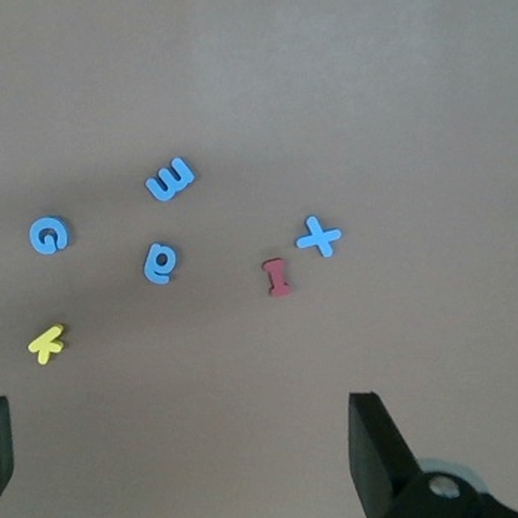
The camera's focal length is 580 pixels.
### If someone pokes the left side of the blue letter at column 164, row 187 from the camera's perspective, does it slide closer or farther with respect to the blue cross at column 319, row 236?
Closer.

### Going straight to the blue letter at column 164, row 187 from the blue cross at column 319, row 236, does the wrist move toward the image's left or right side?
Left.

